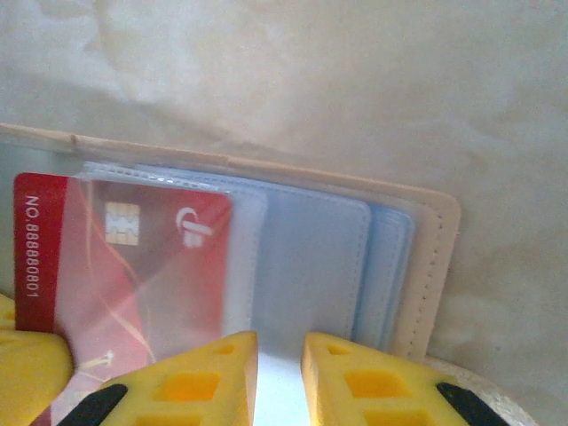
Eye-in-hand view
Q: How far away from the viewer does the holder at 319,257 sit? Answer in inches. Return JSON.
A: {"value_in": 3.4}
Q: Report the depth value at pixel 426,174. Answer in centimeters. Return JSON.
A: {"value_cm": 8.0}
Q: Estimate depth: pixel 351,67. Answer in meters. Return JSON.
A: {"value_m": 0.081}
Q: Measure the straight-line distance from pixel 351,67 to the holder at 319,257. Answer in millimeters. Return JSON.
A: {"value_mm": 46}
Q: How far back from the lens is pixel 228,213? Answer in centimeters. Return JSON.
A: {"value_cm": 8.9}
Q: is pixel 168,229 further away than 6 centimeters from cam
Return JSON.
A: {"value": true}
